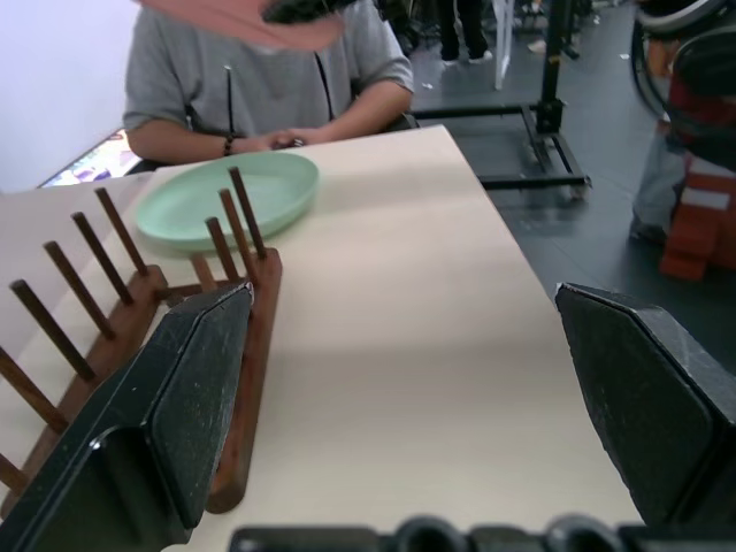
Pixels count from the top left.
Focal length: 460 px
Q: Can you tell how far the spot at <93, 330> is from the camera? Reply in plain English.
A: About 339 mm.
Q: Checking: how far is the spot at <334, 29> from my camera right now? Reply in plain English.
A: Its depth is about 313 mm.
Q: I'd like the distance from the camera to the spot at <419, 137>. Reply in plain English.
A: The camera is 591 mm from the spot at <419, 137>.
